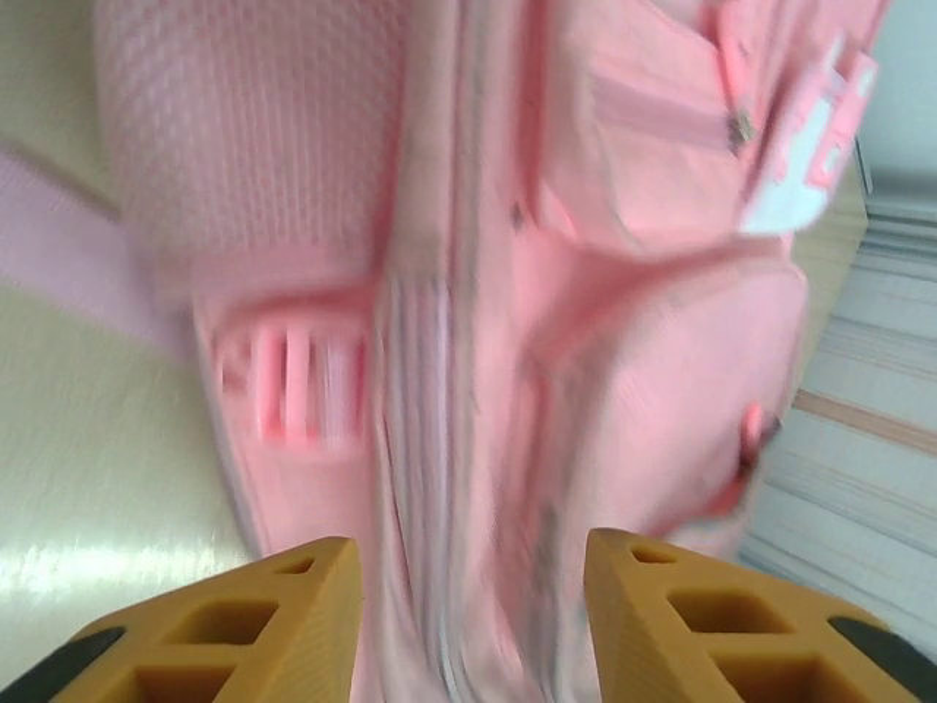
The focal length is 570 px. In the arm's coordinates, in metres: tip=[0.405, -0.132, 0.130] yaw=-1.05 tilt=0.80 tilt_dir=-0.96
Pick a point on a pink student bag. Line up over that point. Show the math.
Pink student bag: pixel (417, 416)
Where the gripper would land: (190, 359)
Offset right in the image: about 0.018 m
Offset up in the image: about 0.006 m (measured in the arm's xy plane; from this camera angle, the point appears below the landing spot)
Image right, in the arm's axes = (cos(yaw), sin(yaw)) = (cos(-1.05), sin(-1.05)) = (0.498, -0.867)
Image up, in the arm's axes = (-sin(yaw), cos(yaw)) = (0.867, 0.498)
Move = offset right * image right + offset up * image up = 0.018 * (0.498, -0.867) + 0.006 * (0.867, 0.498) = (0.014, -0.013) m
Target = tip + move = (0.405, -0.132) + (0.014, -0.013) = (0.419, -0.145) m
Length of the move = sqrt(0.014^2 + (-0.013)^2) = 0.019 m
Lined up already (within 0.02 m)? 0.019 < 0.02, so yes
